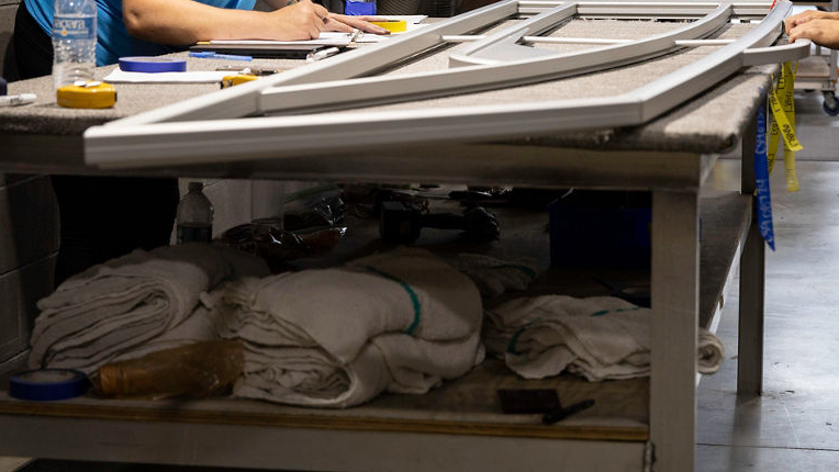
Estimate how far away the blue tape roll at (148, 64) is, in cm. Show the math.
Endpoints: (118, 65), (186, 65)
Real size ~ 11.4 cm
Size in pixels = 186 - 118 = 68 px
Focal length ~ 1280 px
Distance from the camera = focal length * real size / size in pixels = 1280 * 11.4 / 68 = 214.6 cm
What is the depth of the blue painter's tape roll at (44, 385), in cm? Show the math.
Endpoints: (8, 385), (90, 385)
Real size ~ 11.4 cm
Size in pixels = 90 - 8 = 82 px
Distance from the camera = focal length * real size / size in pixels = 1280 * 11.4 / 82 = 178.0 cm
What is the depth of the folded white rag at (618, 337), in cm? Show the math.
Endpoints: (484, 339), (719, 339)
Real size ~ 35.0 cm
Size in pixels = 719 - 484 = 235 px
Distance from the camera = focal length * real size / size in pixels = 1280 * 35.0 / 235 = 190.6 cm
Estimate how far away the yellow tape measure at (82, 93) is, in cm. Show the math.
Endpoints: (56, 95), (116, 95)
Real size ~ 8.4 cm
Size in pixels = 116 - 56 = 60 px
Distance from the camera = focal length * real size / size in pixels = 1280 * 8.4 / 60 = 179.2 cm
